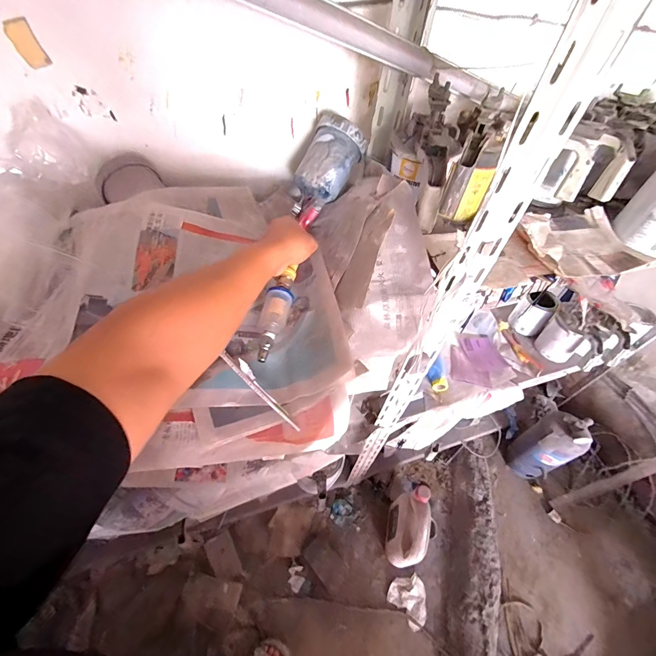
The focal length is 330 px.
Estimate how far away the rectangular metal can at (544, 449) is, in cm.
127.1
